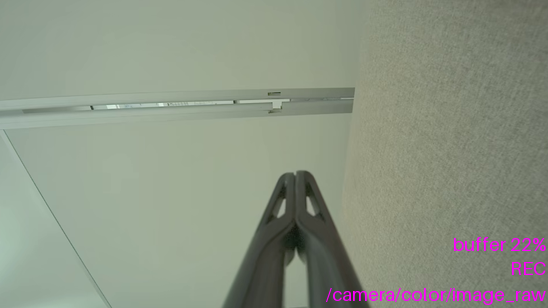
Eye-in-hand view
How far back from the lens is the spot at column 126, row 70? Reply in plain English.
Looks like 748 millimeters.

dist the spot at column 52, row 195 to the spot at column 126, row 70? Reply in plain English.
My estimate is 493 millimeters.

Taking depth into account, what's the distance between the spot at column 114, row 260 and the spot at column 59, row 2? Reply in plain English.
It comes to 838 millimeters.

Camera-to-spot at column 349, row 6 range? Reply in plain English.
I'd estimate 671 millimeters.

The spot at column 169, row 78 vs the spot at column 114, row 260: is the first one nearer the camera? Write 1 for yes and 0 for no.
1

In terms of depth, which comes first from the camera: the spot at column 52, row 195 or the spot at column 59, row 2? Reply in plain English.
The spot at column 59, row 2 is nearer.

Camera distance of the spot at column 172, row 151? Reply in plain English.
841 millimeters from the camera.

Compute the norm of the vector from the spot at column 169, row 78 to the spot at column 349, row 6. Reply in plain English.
About 484 millimeters.

